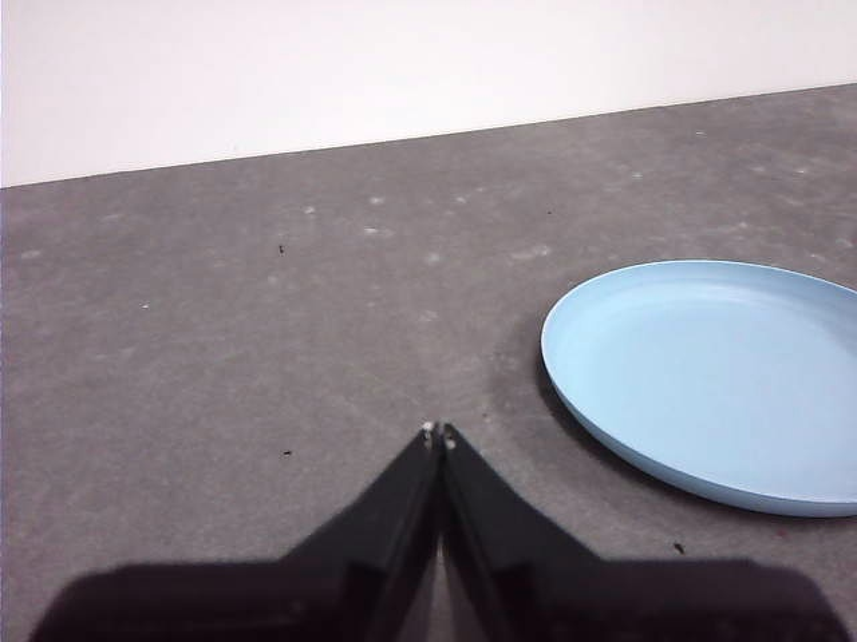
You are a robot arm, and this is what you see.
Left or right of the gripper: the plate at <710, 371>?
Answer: right
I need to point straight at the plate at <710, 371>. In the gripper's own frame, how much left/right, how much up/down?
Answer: right: 6 inches and down: 3 inches
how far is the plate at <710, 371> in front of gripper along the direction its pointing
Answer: 7 inches
